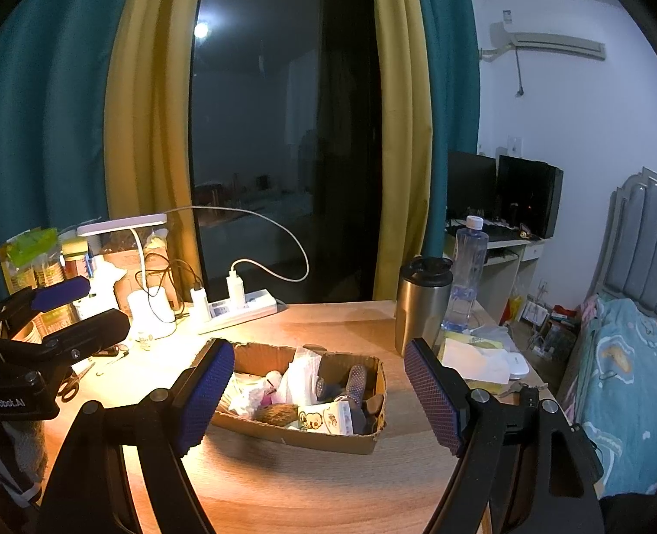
- What's the camera depth reading for the surface at (448, 208) in metres? Just the number.
= 1.311
- Which is the more distant of the surface at (497, 147) and the surface at (311, 351)?
= surface at (497, 147)
- Locate the steel tumbler and estimate the distance from the camera (metres). Write "n/a" for anything that's not in the picture.
= (423, 301), 0.378 meters
